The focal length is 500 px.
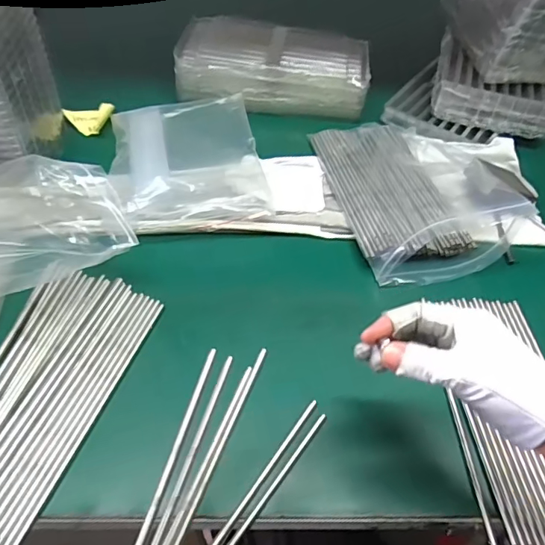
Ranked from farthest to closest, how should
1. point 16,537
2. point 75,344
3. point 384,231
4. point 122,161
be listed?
point 122,161 > point 384,231 > point 75,344 > point 16,537

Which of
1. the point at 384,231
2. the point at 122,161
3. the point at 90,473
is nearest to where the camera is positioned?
the point at 90,473

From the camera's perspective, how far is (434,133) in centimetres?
71.1

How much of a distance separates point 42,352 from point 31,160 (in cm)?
18.6

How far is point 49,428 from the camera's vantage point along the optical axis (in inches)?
16.31

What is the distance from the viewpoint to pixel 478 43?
0.704 metres

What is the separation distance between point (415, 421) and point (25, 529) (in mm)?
319

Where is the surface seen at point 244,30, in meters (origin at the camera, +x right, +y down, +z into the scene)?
(-0.043, -0.371, 0.763)

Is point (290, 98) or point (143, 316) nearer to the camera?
point (143, 316)

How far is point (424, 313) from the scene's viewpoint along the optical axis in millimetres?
329

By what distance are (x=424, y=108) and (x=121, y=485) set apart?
0.633 meters

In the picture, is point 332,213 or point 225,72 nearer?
point 332,213

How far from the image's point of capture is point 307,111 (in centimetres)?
74.9

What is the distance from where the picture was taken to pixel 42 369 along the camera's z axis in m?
0.447

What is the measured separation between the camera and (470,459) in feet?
1.349

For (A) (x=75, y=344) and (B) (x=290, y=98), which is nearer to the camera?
(A) (x=75, y=344)

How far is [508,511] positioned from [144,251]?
419 mm

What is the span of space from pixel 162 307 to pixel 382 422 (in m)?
0.238

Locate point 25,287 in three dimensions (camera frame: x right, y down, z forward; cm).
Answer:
(-25.1, 1.6, 50.7)

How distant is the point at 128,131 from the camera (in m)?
0.648

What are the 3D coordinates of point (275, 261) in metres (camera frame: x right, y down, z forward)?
(0.003, -0.012, 0.568)

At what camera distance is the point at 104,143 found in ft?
2.238

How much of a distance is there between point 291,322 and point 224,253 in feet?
0.399
